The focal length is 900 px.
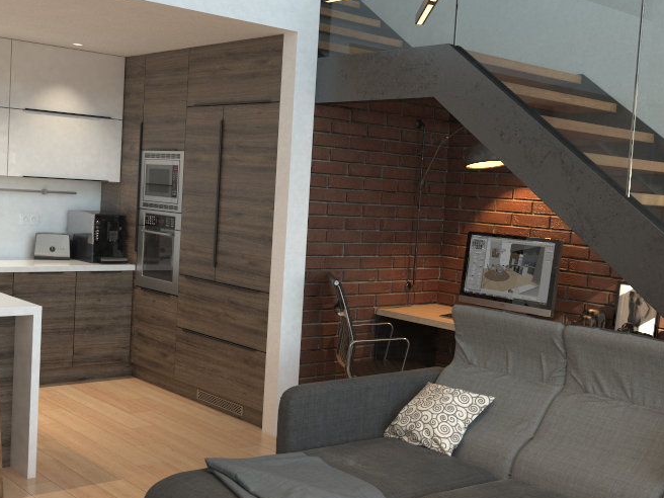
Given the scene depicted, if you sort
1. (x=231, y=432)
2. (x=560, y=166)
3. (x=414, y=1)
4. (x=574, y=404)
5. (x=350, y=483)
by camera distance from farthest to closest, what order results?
1. (x=231, y=432)
2. (x=414, y=1)
3. (x=560, y=166)
4. (x=574, y=404)
5. (x=350, y=483)

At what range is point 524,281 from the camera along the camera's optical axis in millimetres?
5449

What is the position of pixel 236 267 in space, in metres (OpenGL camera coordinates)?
(-0.61, -0.12, -5.70)

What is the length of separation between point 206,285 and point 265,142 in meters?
1.10

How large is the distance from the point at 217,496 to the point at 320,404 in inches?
33.0

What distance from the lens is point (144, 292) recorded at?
259 inches

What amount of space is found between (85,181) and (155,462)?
2.95 m

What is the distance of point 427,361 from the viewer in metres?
6.18

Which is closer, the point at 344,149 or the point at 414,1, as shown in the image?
the point at 414,1

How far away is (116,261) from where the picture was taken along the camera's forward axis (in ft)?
21.9

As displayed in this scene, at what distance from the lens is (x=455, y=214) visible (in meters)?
6.11

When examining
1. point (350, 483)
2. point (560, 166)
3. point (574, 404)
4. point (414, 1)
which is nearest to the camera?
point (350, 483)

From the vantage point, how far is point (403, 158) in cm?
589

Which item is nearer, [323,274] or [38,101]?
[323,274]

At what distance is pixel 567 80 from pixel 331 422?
6.12 ft

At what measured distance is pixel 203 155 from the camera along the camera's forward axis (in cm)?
598

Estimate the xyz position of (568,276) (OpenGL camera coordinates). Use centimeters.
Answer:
(143, -17, -542)

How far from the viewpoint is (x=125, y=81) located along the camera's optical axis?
268 inches

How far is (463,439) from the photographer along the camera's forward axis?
3.92m

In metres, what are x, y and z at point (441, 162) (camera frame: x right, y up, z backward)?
(0.75, 0.59, -6.13)

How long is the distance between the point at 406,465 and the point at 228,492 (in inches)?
32.0

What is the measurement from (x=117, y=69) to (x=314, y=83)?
210 centimetres

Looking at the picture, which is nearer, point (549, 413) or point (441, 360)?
point (549, 413)
